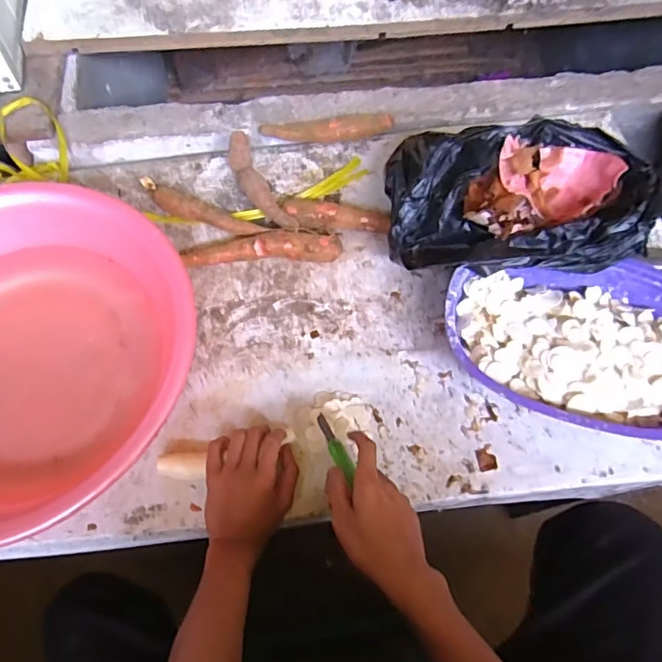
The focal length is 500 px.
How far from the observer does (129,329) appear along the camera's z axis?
60.1 centimetres

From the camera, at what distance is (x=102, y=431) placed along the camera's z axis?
0.550 meters

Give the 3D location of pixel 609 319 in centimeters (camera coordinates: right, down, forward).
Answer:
(31.5, -1.0, 62.6)

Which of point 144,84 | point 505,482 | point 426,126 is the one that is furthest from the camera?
point 144,84

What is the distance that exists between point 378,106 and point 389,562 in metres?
0.677

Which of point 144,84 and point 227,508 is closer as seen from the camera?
point 227,508

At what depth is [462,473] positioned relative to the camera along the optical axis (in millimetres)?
583

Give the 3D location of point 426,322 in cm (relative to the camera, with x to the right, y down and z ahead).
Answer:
(11.8, -0.8, 66.6)

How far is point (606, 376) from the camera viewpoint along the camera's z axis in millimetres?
589

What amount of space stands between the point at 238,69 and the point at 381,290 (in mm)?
1230

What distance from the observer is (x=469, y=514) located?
1.073 meters

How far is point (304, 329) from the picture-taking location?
2.121 feet

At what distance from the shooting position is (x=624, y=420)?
574 mm

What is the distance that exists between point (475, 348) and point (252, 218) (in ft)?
1.157

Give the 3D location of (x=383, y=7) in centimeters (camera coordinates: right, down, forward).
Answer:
(8.0, -53.5, 87.6)

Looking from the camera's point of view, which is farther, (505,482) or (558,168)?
(558,168)

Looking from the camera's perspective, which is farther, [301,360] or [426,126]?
[426,126]

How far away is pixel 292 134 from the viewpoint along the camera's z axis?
0.776 meters

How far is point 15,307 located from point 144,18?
0.542 m

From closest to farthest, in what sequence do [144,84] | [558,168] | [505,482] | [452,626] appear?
[452,626] → [505,482] → [558,168] → [144,84]

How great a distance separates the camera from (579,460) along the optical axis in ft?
1.977

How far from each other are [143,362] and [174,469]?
0.454 feet

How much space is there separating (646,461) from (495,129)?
1.372 ft
